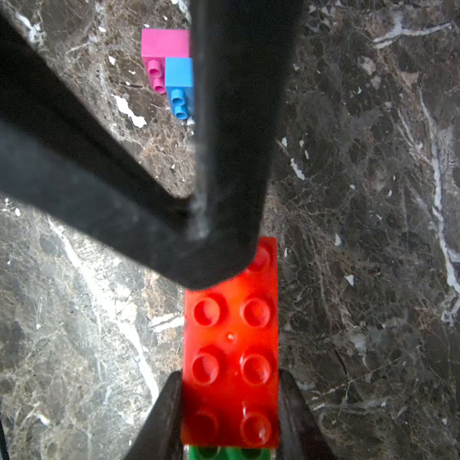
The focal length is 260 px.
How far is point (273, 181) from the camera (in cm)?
19.5
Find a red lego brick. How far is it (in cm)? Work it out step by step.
Pixel: (230, 337)
Endpoints: (183, 342), (277, 342)
Size in the image = 277 - 183 = 94 px
Real size ≈ 2.8 cm
Depth = focal length * real size / size in the image = 260 * 2.8 / 94 = 7.7 cm
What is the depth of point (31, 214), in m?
0.183
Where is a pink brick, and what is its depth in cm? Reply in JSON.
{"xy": [163, 43], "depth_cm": 17.0}
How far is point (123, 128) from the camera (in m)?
0.195
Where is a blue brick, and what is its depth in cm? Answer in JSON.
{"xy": [179, 66], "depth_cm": 16.8}
